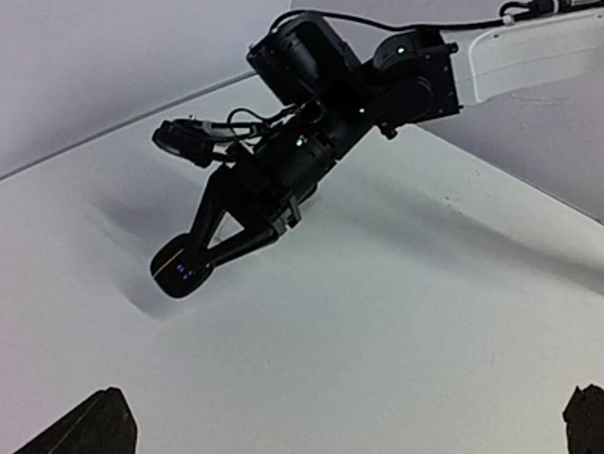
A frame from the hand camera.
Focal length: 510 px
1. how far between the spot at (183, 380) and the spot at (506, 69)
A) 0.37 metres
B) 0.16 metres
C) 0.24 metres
A
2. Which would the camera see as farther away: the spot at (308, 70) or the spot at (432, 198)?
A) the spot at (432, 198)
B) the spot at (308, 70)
A
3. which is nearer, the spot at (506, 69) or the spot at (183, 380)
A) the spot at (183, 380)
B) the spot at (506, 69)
B
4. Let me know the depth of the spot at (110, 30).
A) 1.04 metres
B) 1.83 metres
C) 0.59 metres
C
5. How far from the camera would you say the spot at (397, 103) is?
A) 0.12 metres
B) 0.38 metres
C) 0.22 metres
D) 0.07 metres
B
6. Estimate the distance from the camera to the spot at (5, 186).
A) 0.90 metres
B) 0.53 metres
B
